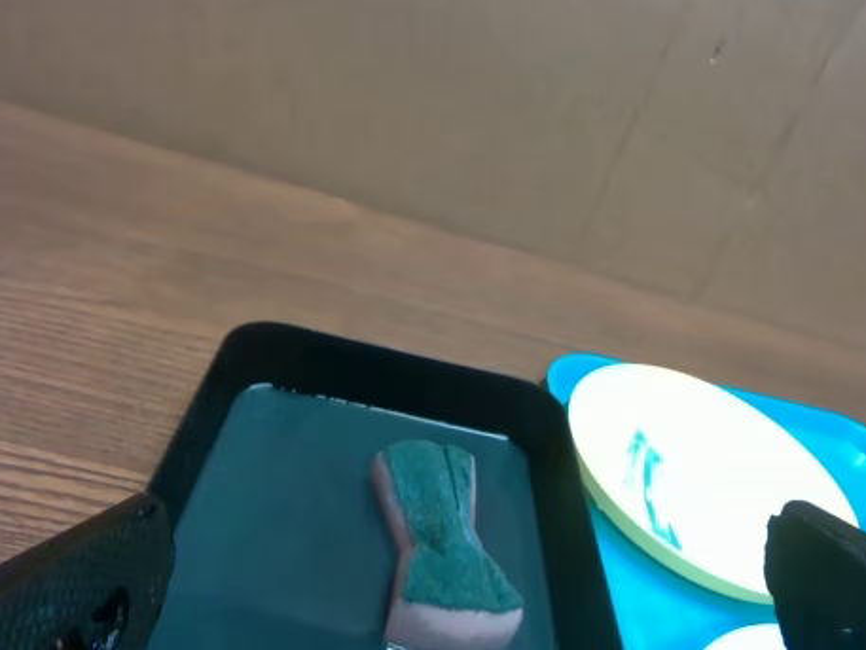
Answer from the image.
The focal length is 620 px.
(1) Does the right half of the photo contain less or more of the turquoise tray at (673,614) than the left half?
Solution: more
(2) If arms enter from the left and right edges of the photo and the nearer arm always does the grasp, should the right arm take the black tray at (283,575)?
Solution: no
